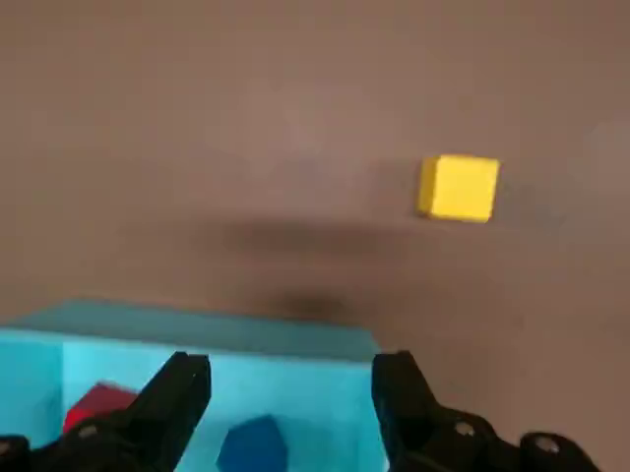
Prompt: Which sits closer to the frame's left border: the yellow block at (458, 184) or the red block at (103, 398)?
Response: the red block

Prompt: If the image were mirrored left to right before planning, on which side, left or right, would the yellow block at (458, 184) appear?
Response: left

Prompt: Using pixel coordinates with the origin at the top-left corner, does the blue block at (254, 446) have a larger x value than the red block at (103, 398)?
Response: yes

